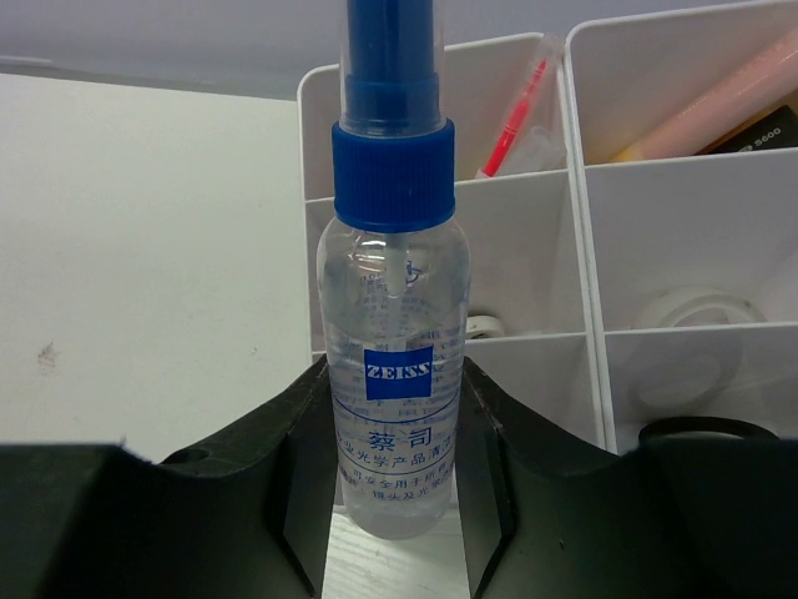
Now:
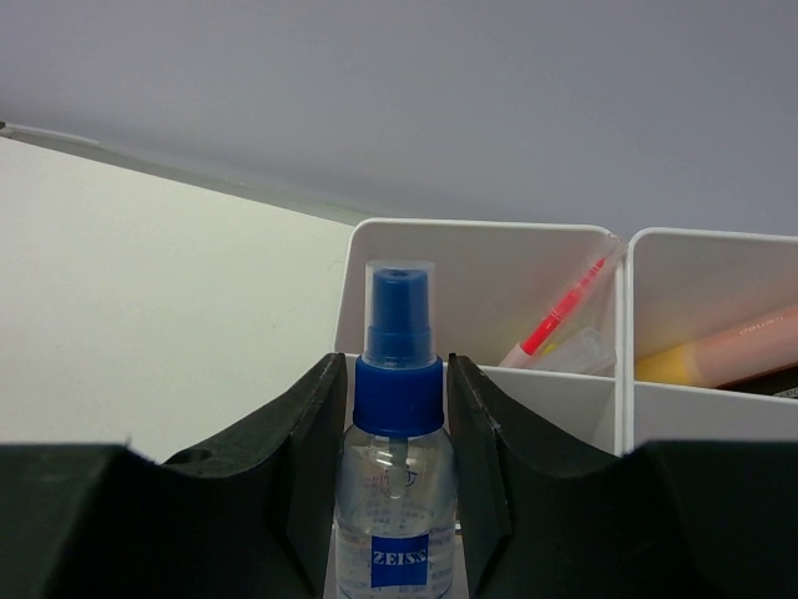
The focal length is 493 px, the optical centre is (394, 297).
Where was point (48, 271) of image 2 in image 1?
[30, 191]
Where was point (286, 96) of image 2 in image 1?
out of view
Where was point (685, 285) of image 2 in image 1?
[623, 77]
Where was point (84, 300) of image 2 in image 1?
[72, 212]
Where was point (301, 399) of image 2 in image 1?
on the gripper
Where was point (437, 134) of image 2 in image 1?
hidden
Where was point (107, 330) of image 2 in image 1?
[101, 234]
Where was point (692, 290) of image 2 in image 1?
[631, 81]
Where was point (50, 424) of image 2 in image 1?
[66, 321]
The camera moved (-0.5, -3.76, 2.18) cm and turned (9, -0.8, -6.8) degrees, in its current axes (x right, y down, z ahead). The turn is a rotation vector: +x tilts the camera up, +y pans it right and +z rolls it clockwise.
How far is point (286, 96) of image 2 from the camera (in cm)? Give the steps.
Same point in image 1: out of view, so can't triangulate
Depth ≈ 38.4 cm
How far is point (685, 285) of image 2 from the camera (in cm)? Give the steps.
Same point in image 1: (623, 77)
Lens distortion: small
With the camera's turn undone = (623, 77) rotated by (-9, 0.8, 6.8) degrees = (639, 190)
Parallax in y = 190 − 285 = -95 px
Pixels from centre = 190 − 297 = -107 px
Depth = (focal length × move down − pixels from centre × move ahead) / parallax = (493 × (-3.76) − (-107) × 2.18) / (-95) = (-1853.68 − (-233.26)) / (-95) = -1620.42 / (-95) = 17.1 cm
